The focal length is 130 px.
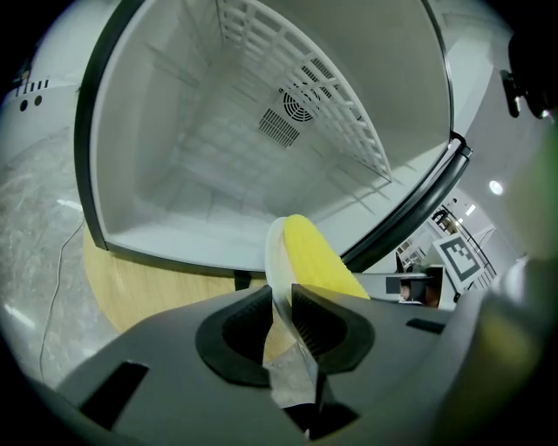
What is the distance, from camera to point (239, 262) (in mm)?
187

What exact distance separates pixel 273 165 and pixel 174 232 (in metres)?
0.25

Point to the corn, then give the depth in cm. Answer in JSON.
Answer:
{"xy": [315, 259], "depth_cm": 13.3}

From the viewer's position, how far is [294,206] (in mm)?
396

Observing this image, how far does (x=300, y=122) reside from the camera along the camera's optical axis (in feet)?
0.80

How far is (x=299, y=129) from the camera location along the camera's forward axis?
25.8cm

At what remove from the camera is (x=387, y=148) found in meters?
0.22

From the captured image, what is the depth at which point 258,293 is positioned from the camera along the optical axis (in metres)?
0.09

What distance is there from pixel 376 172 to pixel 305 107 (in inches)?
7.85

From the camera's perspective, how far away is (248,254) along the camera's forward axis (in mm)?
208

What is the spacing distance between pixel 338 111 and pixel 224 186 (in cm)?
26.6

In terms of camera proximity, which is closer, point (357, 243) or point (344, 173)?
point (357, 243)

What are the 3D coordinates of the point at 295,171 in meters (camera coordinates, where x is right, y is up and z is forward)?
(0.039, 0.135, 0.331)

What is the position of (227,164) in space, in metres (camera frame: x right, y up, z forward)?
(-0.118, 0.130, 0.267)

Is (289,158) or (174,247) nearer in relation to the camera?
(174,247)

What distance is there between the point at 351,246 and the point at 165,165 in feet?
1.32

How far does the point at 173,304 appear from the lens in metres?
0.13

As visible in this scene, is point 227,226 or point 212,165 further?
point 212,165
